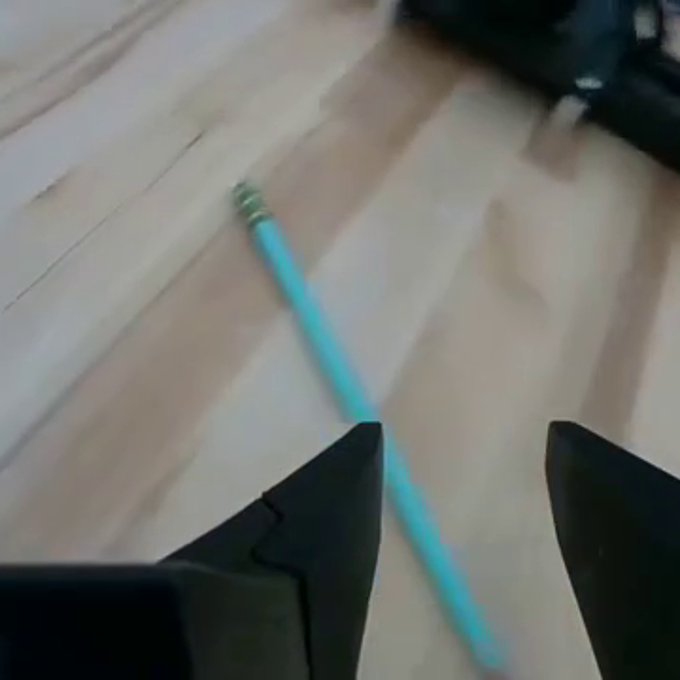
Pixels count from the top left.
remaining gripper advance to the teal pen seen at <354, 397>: 9 centimeters.
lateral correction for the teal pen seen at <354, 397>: Left.
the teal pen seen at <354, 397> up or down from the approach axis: Down.
